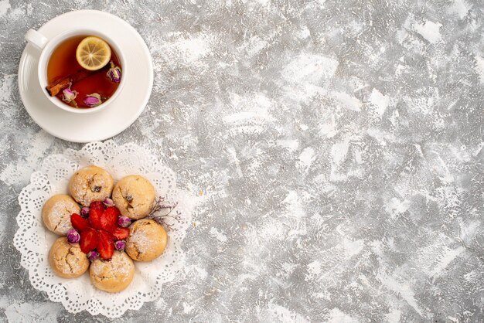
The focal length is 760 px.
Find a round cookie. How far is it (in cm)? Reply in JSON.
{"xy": [90, 185], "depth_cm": 87.0}
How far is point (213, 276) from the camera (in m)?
0.931
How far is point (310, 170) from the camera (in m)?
0.943
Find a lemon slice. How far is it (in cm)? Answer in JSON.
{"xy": [93, 53], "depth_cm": 85.0}
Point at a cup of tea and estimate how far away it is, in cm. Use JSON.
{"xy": [80, 69], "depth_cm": 85.8}
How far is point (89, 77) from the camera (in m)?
0.862
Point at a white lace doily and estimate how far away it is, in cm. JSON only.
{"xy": [43, 238], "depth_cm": 87.8}
